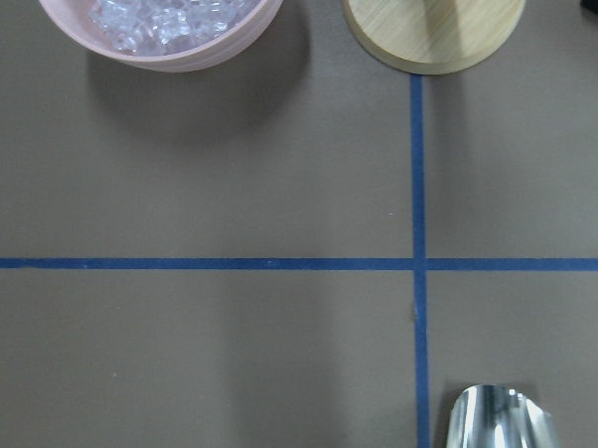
As far as I can tell, the point at (x=25, y=406) is 40.8 cm from the camera.
The distance of the point at (x=107, y=221) from the point at (x=556, y=116) is about 39.1 cm.
A straight line from the point at (x=241, y=292) to the point at (x=25, y=406) would be 22.1 cm long.
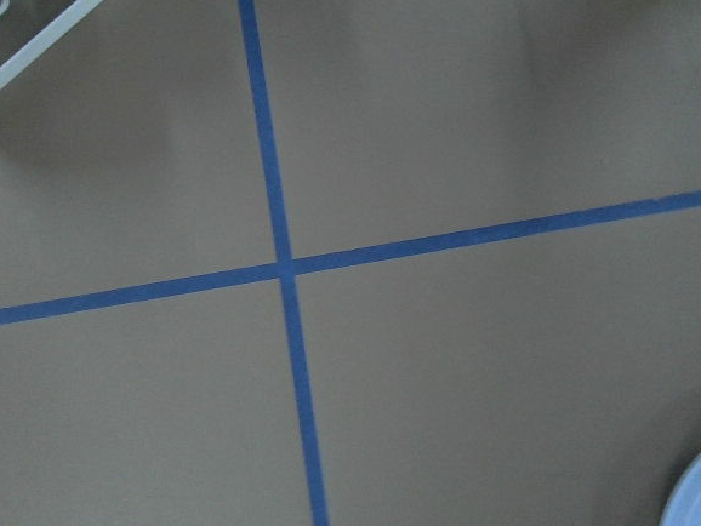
As far as I can tell, the point at (x=164, y=463) is 35.2 cm from the camera.
The distance of the point at (x=164, y=463) from the point at (x=143, y=375) is about 5.6 cm.
A straight line from the point at (x=391, y=438) to the point at (x=177, y=495) would be 13.7 cm long.
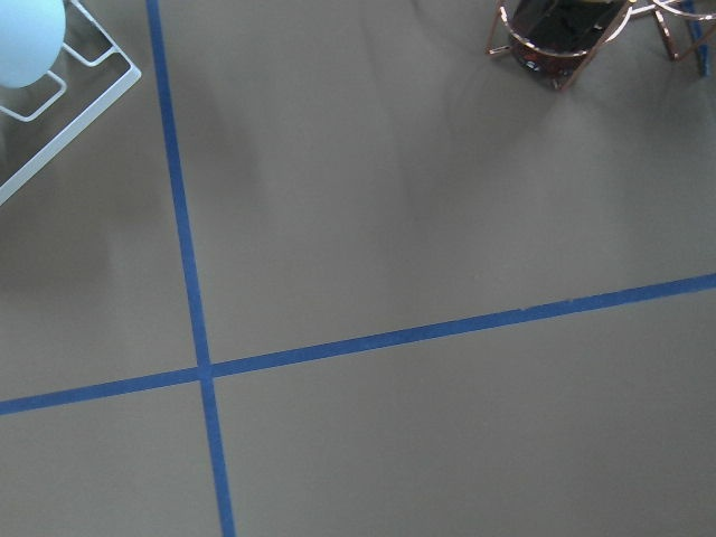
As far as I can tell, the point at (x=336, y=323) is 37.8 cm from the camera.
The distance of the point at (x=196, y=223) from the point at (x=587, y=116) is about 30.1 cm.
A straight line from the point at (x=488, y=191) to the point at (x=474, y=109) would be 6.4 cm long.
